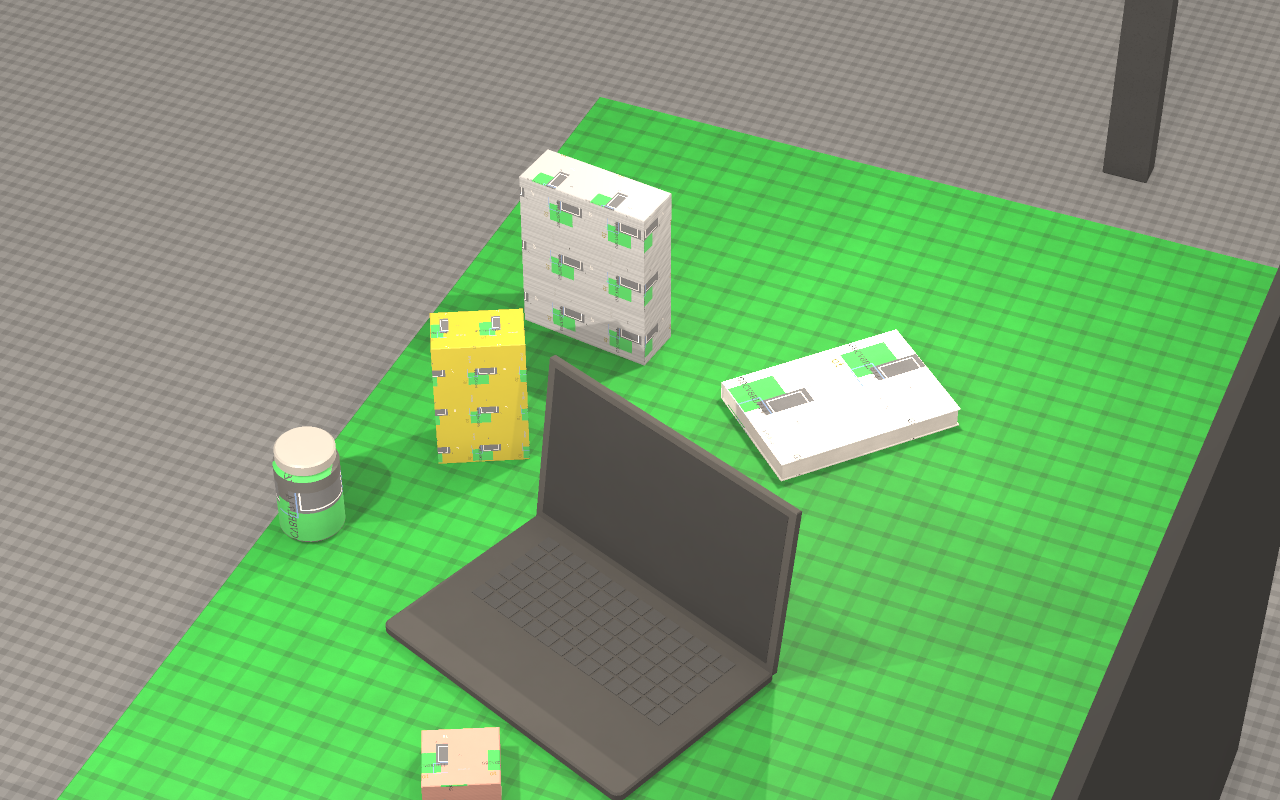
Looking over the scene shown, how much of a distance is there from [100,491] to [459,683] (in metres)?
1.56

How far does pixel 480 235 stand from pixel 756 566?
6.610 ft

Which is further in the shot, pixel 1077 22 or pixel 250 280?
pixel 1077 22

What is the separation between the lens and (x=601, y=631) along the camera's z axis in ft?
9.22

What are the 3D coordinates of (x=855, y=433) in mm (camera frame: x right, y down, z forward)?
(232, 36, 3014)

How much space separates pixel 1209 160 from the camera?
479.7 centimetres

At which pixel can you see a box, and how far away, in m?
(461,764), 2.659 m

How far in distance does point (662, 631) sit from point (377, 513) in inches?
13.90

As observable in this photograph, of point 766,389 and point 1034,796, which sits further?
point 766,389

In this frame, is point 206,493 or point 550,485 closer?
point 550,485

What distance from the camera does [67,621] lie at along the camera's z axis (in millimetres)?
3986

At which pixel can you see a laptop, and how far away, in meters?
(617, 594), 2.849 meters

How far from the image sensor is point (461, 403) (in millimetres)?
2960

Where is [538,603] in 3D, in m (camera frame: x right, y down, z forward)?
(-0.103, 0.207, 2.841)

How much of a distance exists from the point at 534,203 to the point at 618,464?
39.7 centimetres

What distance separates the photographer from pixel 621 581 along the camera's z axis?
2.86 meters

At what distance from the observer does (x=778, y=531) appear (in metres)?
2.68

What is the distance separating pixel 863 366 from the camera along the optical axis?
10.162ft

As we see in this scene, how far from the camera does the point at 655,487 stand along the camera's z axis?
9.127ft
